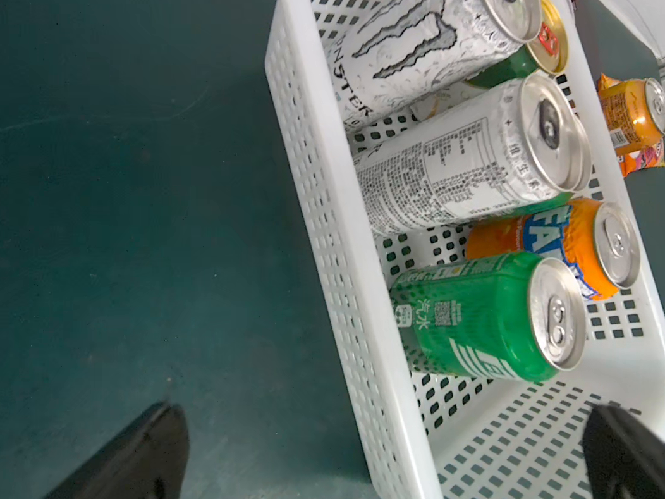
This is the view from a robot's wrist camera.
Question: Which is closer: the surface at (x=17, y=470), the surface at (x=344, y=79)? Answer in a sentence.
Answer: The surface at (x=17, y=470) is nearer the lens.

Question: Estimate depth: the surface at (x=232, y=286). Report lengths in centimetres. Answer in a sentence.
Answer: I'd estimate 24.9 cm.

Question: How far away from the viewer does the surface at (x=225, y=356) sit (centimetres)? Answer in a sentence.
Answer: I'd say 24.4 cm.

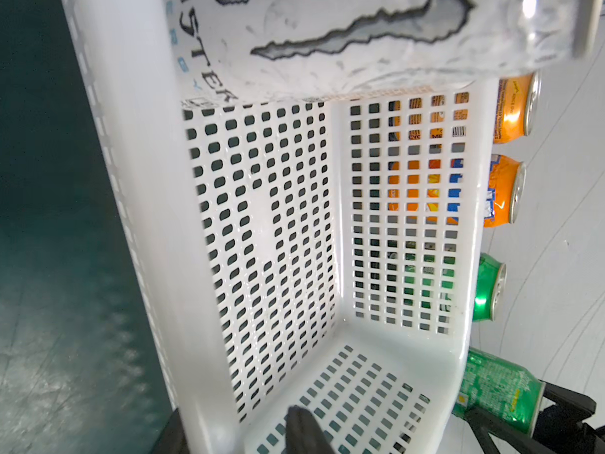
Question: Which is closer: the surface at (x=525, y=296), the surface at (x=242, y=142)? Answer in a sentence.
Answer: The surface at (x=242, y=142) is nearer the lens.

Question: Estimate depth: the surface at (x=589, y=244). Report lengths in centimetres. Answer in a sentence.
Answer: I'd estimate 69.7 cm.

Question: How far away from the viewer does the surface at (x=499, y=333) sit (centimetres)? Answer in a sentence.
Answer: I'd say 75.3 cm.

